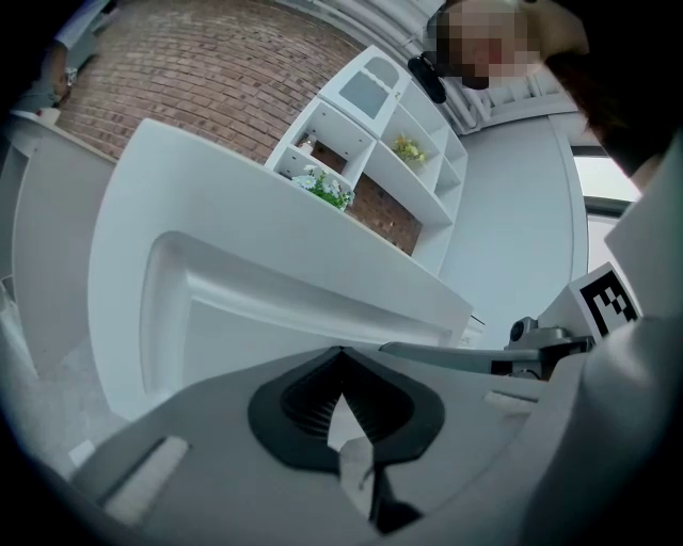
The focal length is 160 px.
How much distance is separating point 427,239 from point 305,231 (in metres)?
1.123

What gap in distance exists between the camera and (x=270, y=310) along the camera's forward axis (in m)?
0.099

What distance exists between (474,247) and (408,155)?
82.6cm

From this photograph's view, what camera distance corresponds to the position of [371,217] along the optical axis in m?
0.982

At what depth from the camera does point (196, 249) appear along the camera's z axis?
0.076 m

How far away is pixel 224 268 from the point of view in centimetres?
8.6

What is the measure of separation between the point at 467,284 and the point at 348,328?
1243mm

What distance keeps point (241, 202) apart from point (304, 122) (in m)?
0.594

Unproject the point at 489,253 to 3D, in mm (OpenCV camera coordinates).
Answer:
(1048, -120, 902)

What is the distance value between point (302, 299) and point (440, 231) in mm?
1115

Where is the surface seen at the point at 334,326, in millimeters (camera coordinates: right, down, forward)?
(-5, 42, 114)

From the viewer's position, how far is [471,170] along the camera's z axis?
1161 mm

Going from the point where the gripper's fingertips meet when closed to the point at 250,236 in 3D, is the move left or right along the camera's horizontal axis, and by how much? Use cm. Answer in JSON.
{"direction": "left", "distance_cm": 6.0}

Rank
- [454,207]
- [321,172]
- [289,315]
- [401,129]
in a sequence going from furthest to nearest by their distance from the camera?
[454,207] > [401,129] > [321,172] > [289,315]

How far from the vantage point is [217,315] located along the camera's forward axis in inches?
3.20

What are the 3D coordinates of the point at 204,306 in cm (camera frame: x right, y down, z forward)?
(-8.0, 2.1, 7.7)

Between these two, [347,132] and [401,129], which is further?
[401,129]

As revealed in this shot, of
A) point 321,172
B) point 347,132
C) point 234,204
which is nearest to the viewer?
point 234,204

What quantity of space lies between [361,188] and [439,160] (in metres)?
0.505

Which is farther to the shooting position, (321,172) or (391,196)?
(391,196)

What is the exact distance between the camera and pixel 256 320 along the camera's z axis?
0.302ft

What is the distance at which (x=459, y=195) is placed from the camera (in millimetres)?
892

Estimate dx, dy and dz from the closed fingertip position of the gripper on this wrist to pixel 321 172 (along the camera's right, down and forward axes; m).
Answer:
(-0.055, -0.297, 0.252)

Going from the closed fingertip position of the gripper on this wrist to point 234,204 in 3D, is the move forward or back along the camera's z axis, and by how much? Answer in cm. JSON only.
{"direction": "back", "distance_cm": 3.2}

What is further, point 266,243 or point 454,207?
point 454,207

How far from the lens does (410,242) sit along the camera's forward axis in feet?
3.892

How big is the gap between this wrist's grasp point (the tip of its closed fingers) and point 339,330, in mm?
14
